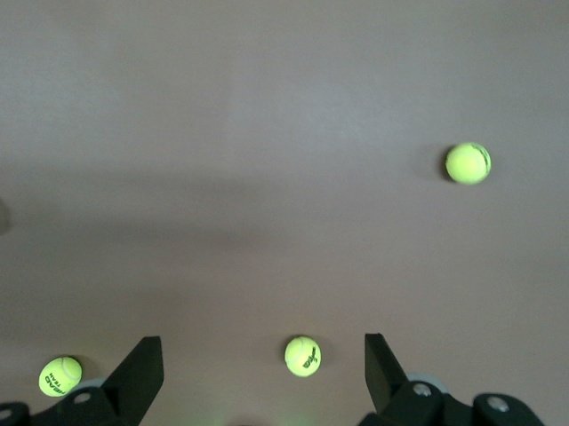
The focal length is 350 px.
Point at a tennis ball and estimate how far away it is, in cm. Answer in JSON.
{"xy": [468, 164], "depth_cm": 55.6}
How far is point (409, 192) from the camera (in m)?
0.619
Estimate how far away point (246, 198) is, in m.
0.619
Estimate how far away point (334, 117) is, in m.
0.591
